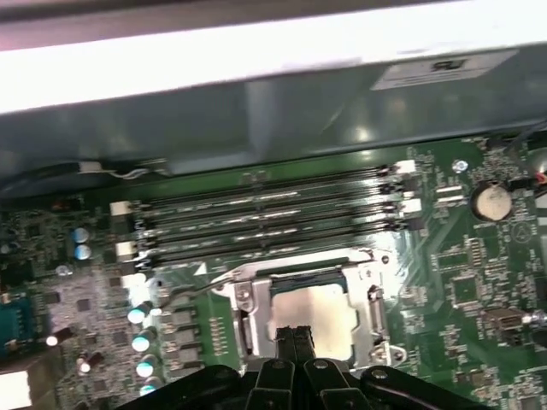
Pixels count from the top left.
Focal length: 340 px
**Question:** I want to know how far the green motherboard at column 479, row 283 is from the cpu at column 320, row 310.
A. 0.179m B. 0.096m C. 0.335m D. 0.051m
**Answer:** B

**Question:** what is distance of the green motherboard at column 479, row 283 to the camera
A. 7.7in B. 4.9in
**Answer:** A

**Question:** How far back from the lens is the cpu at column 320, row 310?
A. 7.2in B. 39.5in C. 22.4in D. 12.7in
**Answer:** A

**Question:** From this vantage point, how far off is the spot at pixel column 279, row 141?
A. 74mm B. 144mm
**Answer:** B

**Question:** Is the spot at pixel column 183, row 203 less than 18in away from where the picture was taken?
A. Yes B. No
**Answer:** A

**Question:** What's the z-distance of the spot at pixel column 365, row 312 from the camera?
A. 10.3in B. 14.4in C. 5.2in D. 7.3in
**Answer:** D

